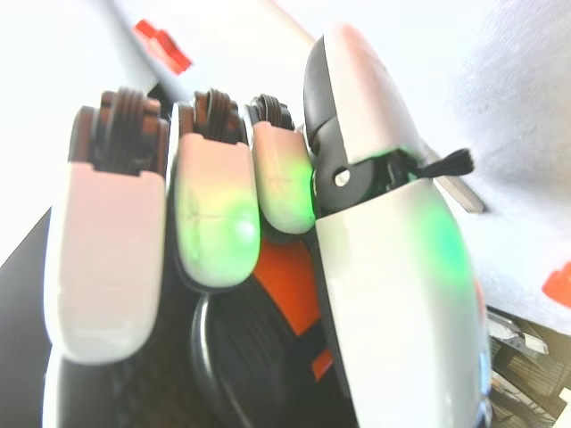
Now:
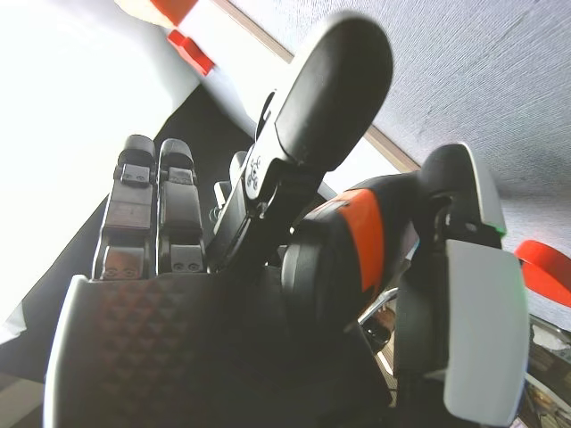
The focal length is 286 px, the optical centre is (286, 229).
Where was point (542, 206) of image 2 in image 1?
out of view
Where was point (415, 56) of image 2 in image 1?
[545, 71]
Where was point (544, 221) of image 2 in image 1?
out of view
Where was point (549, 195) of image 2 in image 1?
out of view
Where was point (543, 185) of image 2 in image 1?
out of view
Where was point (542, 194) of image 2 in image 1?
out of view
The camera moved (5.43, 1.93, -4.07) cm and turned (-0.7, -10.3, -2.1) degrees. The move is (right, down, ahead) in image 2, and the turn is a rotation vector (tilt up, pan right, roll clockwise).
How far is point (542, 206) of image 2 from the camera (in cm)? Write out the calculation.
Same point in image 1: out of view, so can't triangulate
Depth ≈ 14.0 cm
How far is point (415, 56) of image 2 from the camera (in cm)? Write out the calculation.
Same point in image 1: (545, 71)
Lens distortion: too large to triangulate
Depth ≈ 11.5 cm
